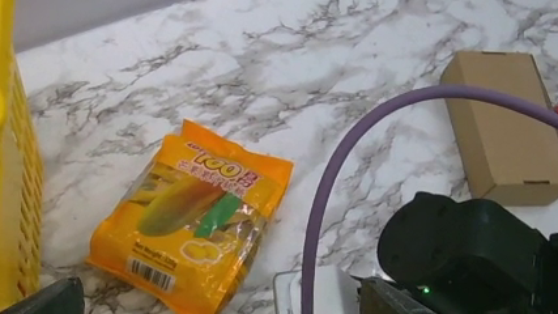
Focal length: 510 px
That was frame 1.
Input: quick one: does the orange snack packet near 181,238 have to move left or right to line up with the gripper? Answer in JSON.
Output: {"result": "right"}
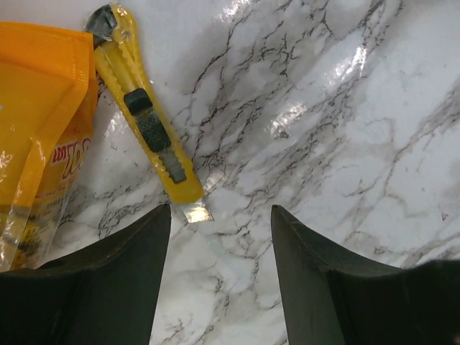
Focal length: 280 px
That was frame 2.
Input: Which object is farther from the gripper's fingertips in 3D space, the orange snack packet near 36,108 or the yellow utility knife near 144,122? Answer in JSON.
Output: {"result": "orange snack packet"}
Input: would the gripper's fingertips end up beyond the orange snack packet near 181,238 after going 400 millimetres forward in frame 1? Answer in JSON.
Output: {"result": true}
